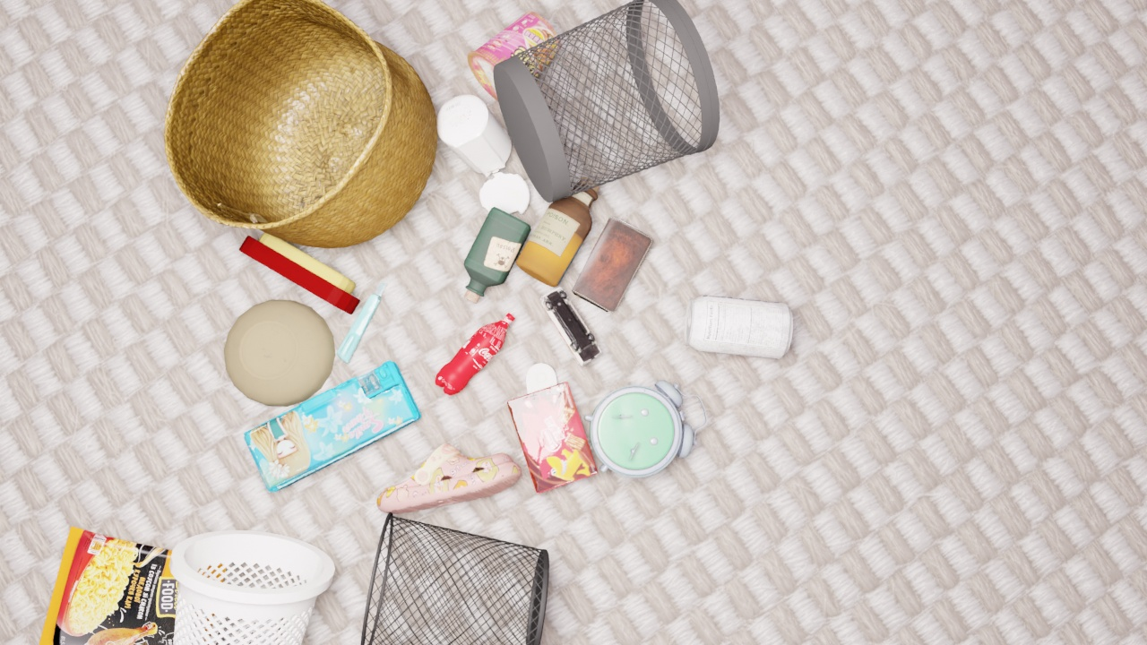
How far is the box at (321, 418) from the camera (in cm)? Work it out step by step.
Edges: (254, 463), (407, 385)
Real size across the view ~ 23.5 cm
Size in pixels = sqrt((407 - 254)**2 + (463 - 385)**2) = 172 px
Focal length ~ 820 px
Depth = focal length * real size / size in pixels = 820 * 23.5 / 172 = 112.0 cm
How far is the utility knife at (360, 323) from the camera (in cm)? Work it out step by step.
Edges: (384, 283), (341, 360)
Real size across the view ~ 12.5 cm
Size in pixels = sqrt((384 - 341)**2 + (360 - 283)**2) = 88 px
Depth = focal length * real size / size in pixels = 820 * 12.5 / 88 = 116.5 cm
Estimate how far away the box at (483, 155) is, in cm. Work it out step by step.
Edges: (450, 99), (522, 213)
Real size across the view ~ 18.8 cm
Size in pixels = sqrt((522 - 450)**2 + (213 - 99)**2) = 135 px
Depth = focal length * real size / size in pixels = 820 * 18.8 / 135 = 114.2 cm
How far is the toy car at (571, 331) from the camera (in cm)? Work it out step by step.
Edges: (549, 293), (593, 359)
Real size across the view ~ 11.1 cm
Size in pixels = sqrt((593 - 549)**2 + (359 - 293)**2) = 79 px
Depth = focal length * real size / size in pixels = 820 * 11.1 / 79 = 115.2 cm
